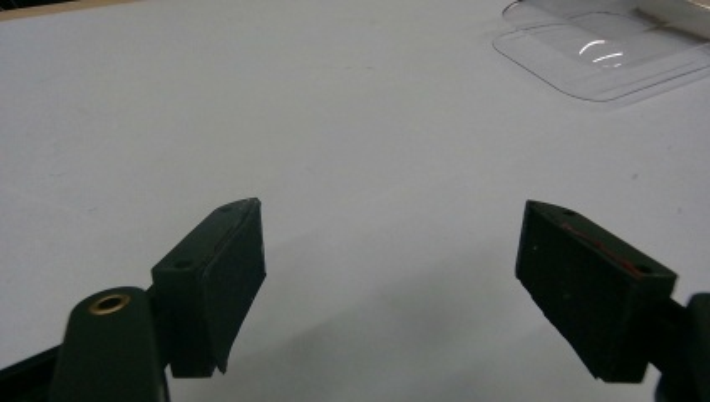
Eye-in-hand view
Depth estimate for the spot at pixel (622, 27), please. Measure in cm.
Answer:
36.3 centimeters.
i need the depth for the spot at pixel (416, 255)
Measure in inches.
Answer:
7.3 inches.
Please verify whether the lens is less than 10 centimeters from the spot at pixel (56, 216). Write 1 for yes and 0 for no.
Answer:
0
